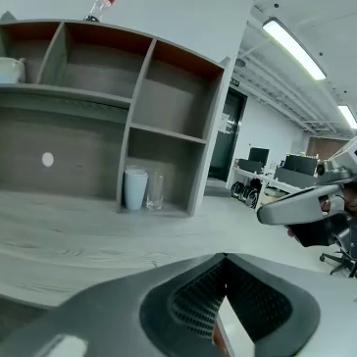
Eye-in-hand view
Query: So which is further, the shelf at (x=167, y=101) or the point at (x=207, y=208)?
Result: point at (x=207, y=208)
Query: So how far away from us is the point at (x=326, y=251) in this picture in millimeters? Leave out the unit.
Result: 1303
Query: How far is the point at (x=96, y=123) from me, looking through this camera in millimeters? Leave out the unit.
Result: 525
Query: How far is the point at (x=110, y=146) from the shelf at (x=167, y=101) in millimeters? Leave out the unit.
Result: 268
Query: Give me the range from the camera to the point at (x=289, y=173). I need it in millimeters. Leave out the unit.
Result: 1992
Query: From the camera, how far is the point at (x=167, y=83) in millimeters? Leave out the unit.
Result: 537
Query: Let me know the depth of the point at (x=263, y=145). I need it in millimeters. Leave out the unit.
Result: 3601
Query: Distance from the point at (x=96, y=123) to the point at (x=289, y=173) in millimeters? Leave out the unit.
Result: 2562
